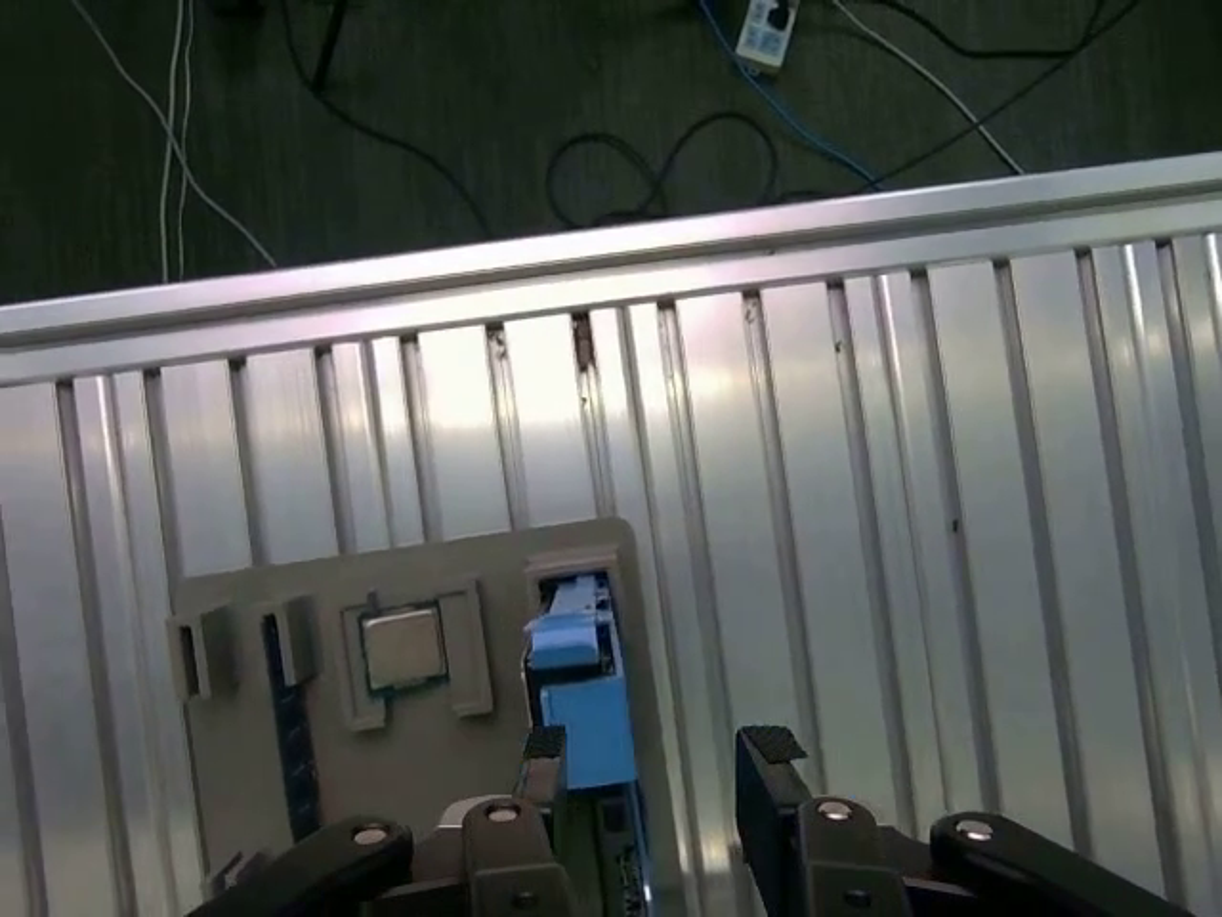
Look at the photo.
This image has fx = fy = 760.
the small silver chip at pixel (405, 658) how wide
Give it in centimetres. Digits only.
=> 3
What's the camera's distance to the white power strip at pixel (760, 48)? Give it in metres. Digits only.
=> 1.19
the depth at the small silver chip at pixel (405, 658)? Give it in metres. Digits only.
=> 0.33
